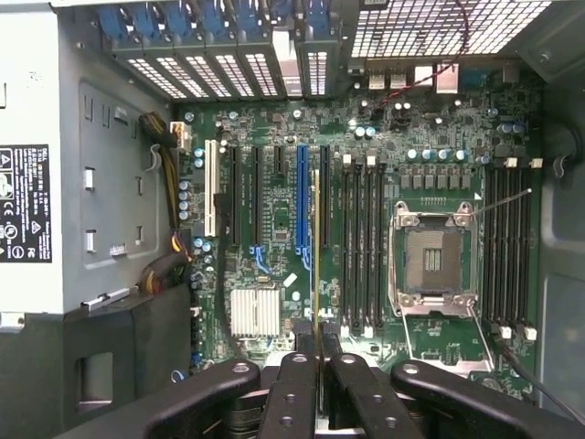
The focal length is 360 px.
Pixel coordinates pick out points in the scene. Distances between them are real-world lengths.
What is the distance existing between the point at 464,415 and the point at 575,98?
28.9 centimetres

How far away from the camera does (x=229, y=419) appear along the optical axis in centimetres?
9.5

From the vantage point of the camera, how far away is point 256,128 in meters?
0.330

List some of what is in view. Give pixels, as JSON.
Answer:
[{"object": "ram", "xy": [316, 255]}]

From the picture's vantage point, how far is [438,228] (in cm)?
31.6

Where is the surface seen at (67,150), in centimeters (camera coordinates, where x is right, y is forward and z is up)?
(-12.5, 19.8, 4.1)

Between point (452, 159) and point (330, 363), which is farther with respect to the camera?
point (452, 159)

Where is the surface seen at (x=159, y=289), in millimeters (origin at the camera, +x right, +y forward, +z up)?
(-100, 273, -50)

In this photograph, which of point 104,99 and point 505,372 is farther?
point 505,372

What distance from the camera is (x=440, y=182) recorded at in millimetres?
312

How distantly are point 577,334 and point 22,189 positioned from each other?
384mm

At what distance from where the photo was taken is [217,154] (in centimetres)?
32.2

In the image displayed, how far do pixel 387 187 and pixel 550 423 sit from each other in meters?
0.257

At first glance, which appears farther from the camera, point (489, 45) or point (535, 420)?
point (489, 45)

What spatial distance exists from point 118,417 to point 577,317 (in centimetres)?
31.9

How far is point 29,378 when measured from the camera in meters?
0.196

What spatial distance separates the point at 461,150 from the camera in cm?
30.9

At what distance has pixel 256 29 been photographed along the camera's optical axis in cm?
21.4
